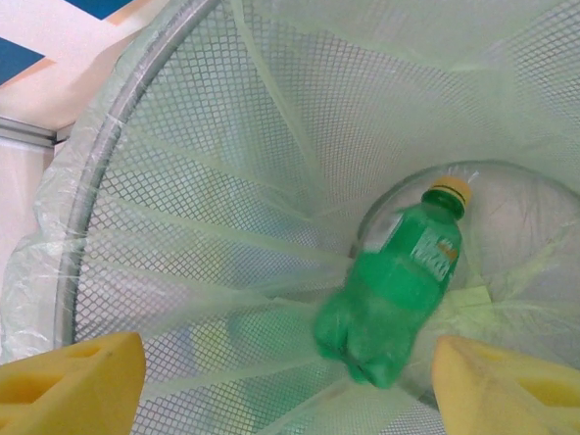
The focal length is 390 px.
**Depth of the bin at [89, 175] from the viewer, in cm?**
approx. 16.0 centimetres

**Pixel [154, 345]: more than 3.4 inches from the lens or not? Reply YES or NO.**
YES

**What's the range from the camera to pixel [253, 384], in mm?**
approx. 235 millimetres

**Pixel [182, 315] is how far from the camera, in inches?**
approx. 8.0 inches

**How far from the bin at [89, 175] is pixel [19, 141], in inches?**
approx. 27.9 inches

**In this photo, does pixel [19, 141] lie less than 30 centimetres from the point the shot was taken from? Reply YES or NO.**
NO

